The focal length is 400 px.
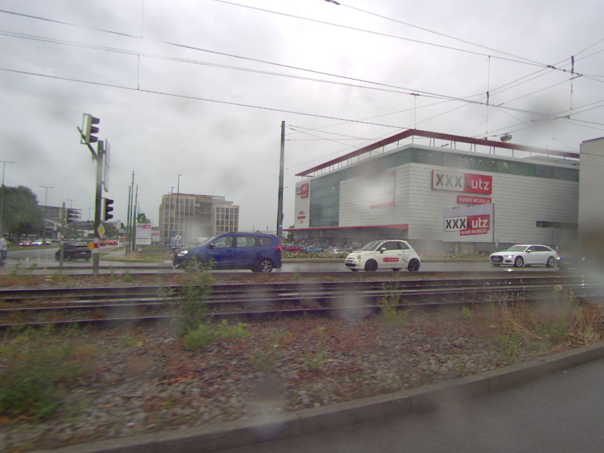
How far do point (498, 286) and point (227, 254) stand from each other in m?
9.78

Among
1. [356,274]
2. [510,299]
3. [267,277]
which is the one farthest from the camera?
[356,274]

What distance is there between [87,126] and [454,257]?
31.4 meters

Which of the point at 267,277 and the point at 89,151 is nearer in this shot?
the point at 267,277

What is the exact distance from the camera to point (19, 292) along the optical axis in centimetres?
992

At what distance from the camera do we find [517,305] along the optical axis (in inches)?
344

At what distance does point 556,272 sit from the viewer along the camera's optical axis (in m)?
20.0

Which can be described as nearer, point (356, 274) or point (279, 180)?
point (356, 274)

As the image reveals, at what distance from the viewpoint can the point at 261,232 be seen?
53.9 feet

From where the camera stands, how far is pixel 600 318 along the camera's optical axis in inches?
272

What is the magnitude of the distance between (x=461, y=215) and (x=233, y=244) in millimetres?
40449

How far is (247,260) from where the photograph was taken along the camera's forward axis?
1588 cm

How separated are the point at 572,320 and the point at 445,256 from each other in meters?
31.6

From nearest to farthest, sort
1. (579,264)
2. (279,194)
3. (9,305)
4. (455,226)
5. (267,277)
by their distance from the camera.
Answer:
(9,305) → (267,277) → (579,264) → (279,194) → (455,226)

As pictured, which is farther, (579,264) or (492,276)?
(579,264)

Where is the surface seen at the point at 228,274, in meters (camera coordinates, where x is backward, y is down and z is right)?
(-14.28, 1.69, -2.66)

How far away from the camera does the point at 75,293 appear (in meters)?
10.2

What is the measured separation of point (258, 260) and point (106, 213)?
923 centimetres

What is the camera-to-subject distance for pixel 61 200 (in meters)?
22.0

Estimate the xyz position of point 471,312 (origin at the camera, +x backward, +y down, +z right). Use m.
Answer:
(-8.33, 1.70, 3.50)

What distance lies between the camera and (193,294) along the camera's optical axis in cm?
571

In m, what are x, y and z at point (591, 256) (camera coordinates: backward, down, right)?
(-23.42, 1.68, 16.57)

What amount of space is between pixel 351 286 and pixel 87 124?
12.0 m
